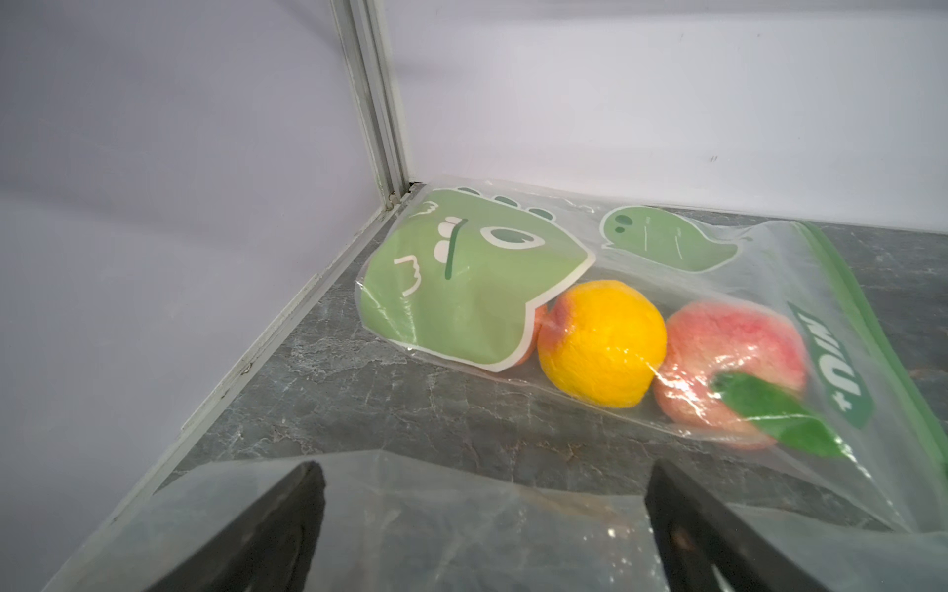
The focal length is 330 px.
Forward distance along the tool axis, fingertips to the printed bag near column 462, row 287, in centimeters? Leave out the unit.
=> 13.1
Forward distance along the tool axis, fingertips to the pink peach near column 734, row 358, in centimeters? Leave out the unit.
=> 7.0
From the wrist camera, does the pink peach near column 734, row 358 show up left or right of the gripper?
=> right
